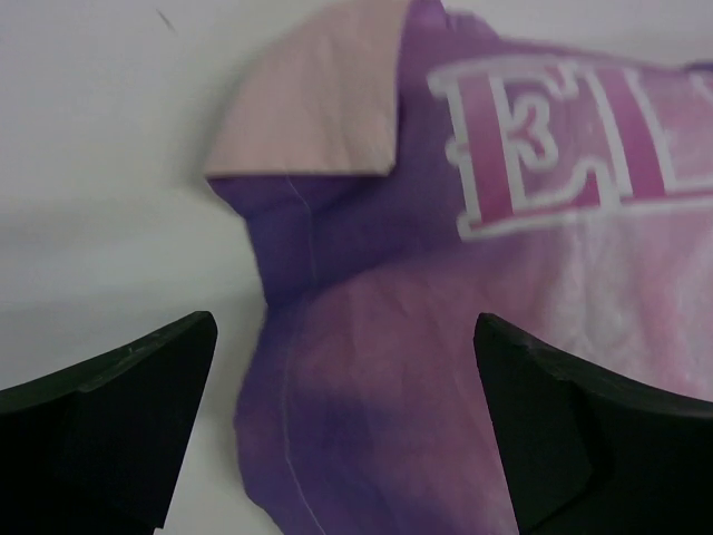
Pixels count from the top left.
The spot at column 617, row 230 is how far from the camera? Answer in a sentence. From the lens, the spot at column 617, row 230 is about 0.159 metres away.
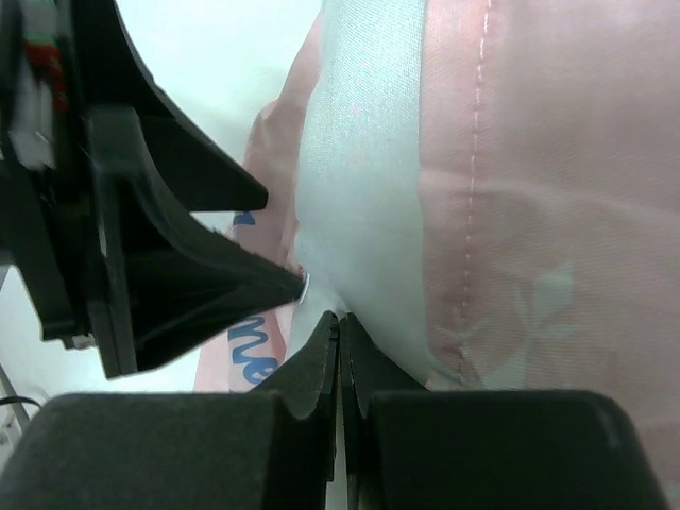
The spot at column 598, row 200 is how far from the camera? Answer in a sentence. From the lens, the spot at column 598, row 200 is about 0.122 metres away.
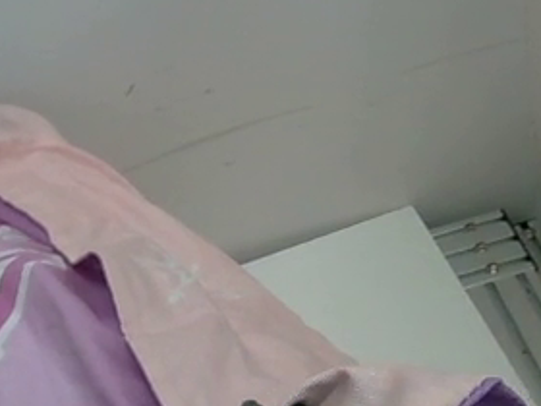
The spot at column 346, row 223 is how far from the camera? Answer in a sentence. From the lens, the spot at column 346, row 223 is about 0.769 metres away.
